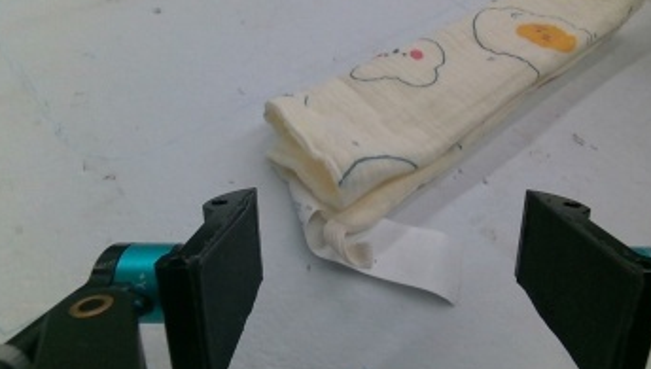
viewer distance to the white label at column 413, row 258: 18 centimeters
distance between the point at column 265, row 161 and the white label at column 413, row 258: 9 centimeters
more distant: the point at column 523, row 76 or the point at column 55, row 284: the point at column 523, row 76
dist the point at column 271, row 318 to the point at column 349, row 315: 3 centimeters
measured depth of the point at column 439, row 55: 23 centimeters
